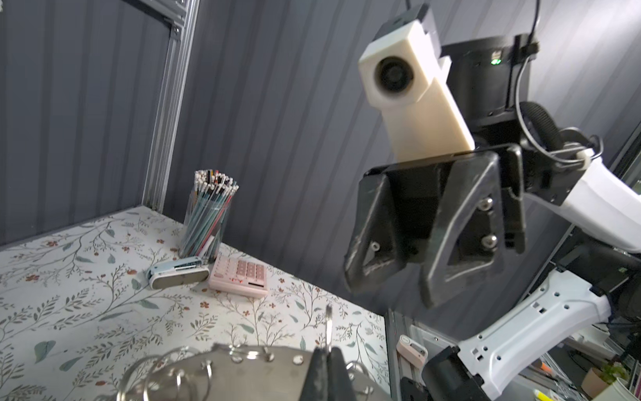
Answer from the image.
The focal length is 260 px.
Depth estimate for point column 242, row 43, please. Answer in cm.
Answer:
64.3
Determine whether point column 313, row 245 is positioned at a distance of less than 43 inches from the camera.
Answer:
yep
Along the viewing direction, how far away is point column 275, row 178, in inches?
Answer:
27.5
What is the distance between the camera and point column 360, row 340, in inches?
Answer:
22.2
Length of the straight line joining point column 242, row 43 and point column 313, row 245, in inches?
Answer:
19.5
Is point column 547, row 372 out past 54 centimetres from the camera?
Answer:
yep
